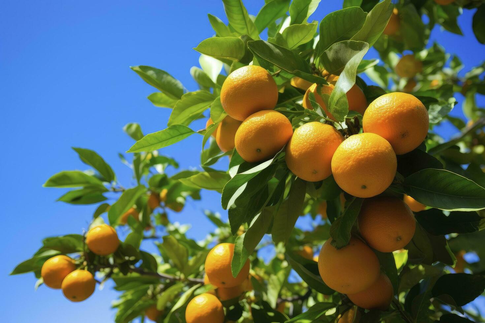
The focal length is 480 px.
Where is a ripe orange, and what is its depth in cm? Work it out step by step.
Location: (364, 165)
Opposite edges: (338, 185), (390, 145)
Size in the image = √((390 - 338)² + (185 - 145)²) = 66 px
Physical size ≈ 6.9 cm
Depth = focal length × physical size / size in the image = 480 × 6.9 / 66 = 50.2 cm
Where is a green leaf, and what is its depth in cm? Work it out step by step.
Location: (347, 75)
Opposite edges: (336, 118), (348, 40)
Size in the image = √((348 - 336)² + (118 - 40)²) = 79 px
Physical size ≈ 9.0 cm
Depth = focal length × physical size / size in the image = 480 × 9.0 / 79 = 54.7 cm
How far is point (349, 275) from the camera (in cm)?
56.6
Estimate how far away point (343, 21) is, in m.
0.626
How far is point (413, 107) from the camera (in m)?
0.537
